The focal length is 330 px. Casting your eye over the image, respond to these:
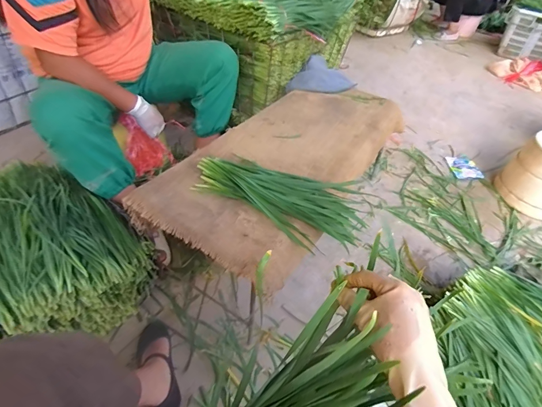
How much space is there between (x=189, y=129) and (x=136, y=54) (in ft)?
1.752

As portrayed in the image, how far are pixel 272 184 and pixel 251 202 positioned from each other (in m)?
0.063

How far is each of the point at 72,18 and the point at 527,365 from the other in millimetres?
1418

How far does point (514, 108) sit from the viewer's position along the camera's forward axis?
6.423 feet

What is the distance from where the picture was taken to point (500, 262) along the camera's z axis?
3.560 ft

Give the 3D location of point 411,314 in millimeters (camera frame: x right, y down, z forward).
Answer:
(128, 101, 295)

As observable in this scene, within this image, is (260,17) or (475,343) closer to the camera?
(475,343)

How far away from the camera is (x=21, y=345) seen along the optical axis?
17.70 inches

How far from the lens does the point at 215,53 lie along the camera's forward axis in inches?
40.77

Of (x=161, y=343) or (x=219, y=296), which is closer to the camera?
(x=161, y=343)

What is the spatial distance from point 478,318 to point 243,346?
1.983 feet

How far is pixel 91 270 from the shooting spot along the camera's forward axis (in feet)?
2.565

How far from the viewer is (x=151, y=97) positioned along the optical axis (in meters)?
1.200

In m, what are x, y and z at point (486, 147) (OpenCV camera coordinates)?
(1.082, -0.282, 1.601)

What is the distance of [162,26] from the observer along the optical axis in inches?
55.28

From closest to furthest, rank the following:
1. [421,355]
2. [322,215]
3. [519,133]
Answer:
[421,355] < [322,215] < [519,133]

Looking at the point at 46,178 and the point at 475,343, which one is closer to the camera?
the point at 475,343

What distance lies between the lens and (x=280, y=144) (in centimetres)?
95.1

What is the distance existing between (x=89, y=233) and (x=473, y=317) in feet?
3.155

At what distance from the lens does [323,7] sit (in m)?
1.187

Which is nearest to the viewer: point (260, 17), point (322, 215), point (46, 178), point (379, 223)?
point (322, 215)

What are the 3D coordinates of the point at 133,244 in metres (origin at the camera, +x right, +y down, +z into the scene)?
(-0.349, 0.104, 0.886)

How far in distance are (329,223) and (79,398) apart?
0.515m
